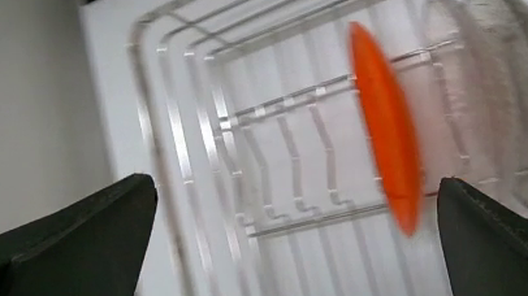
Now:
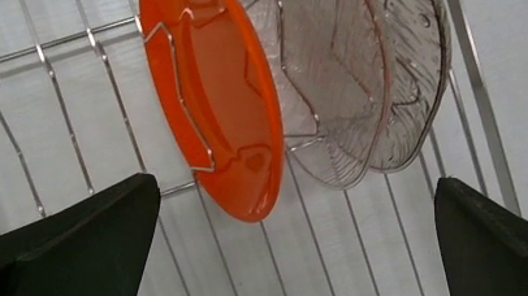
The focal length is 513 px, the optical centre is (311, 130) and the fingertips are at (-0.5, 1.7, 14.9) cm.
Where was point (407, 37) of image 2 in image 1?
[523, 89]
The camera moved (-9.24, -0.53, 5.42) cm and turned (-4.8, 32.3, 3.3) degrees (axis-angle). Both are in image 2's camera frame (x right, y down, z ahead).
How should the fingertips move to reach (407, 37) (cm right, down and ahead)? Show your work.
Same point in image 1: (523, 89)
Lens distortion: small
Without the rotation = (523, 89) rotated by (4.8, -32.3, -3.3) degrees = (219, 45)
Parallax in x = 219 - 407 = -188 px
Pixels from centre = 219 - 311 = -92 px
Depth = (focal length * move right - pixels from centre * move ahead) / parallax = (513 * (-9.24) - (-92) * 5.42) / (-188) = (-4740.12 - (-498.64)) / (-188) = -4241.48 / (-188) = 22.6 cm
Right of the camera = (x - centre x) * depth / focal length = (407 - 311) * 22.6 / 513 = 4.2 cm
Down from the camera = (y - centre y) * depth / focal length = (37 - 130) * 22.6 / 513 = -4.1 cm
From the fingertips = (right, down, depth) - fingertips = (4.2, -4.1, 22.6) - (-0.5, 1.7, 14.9) = (4.7, -5.8, 7.7) cm
Between the fingers? no
